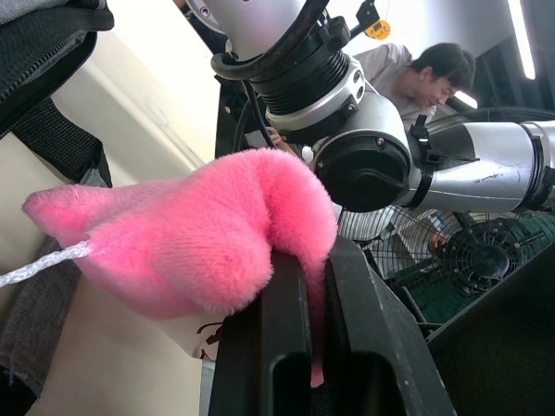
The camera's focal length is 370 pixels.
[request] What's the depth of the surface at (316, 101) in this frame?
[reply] about 8.7in
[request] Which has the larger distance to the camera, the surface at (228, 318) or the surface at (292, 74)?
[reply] the surface at (292, 74)
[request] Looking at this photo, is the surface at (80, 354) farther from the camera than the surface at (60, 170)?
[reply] no
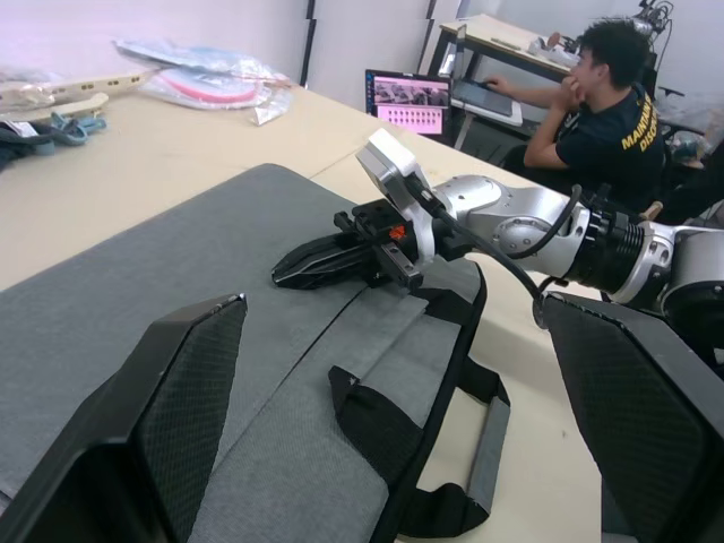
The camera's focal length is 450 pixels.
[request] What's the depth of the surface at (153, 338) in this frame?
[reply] about 2.8in
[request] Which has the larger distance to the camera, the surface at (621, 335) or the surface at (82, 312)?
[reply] the surface at (82, 312)
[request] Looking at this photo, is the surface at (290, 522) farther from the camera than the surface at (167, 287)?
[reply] no
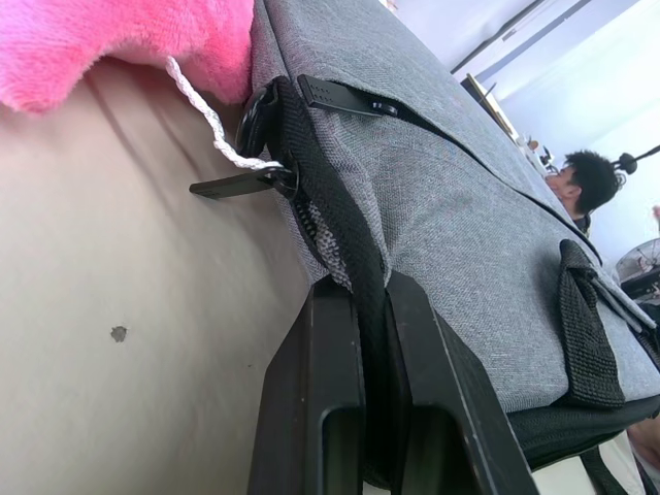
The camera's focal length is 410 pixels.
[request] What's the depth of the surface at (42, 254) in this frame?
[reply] about 3.3in
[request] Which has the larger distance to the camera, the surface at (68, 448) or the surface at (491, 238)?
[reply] the surface at (491, 238)
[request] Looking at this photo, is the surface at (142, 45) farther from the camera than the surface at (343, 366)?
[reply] yes
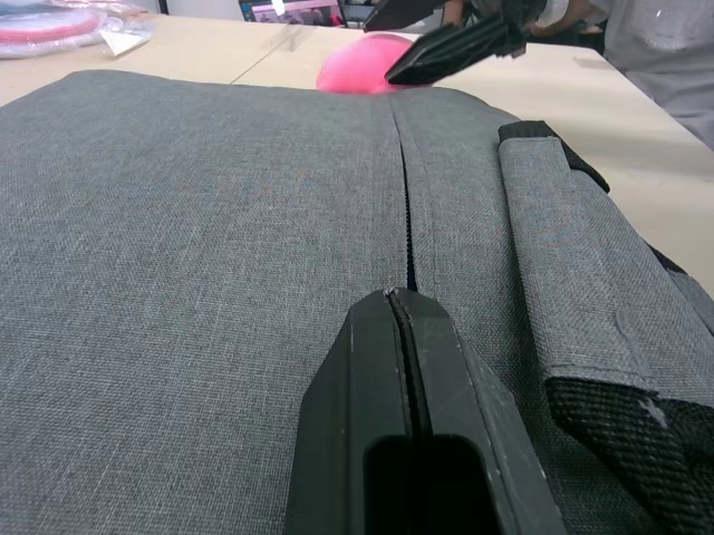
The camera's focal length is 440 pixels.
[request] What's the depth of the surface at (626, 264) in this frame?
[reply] about 4.2in
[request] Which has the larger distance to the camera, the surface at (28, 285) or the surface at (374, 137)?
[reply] the surface at (374, 137)
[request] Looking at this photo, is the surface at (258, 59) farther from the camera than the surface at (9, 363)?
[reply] yes
